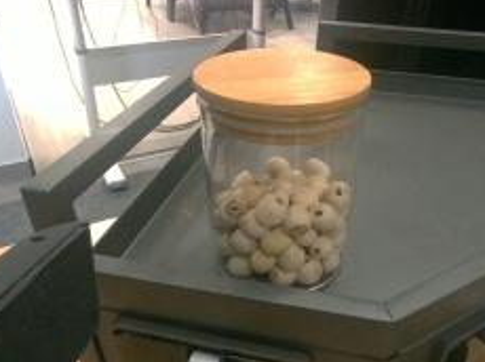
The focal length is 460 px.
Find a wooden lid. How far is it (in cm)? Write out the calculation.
Location: (268, 83)
Endpoints: (195, 84), (370, 84)
Size in pixels = 370 - 195 = 175 px
Actual size ≈ 6.3 cm
Depth = focal length · actual size / size in pixels = 460 · 6.3 / 175 = 16.6 cm
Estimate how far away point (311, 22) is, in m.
3.62
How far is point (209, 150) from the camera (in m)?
0.17
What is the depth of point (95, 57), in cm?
166.7
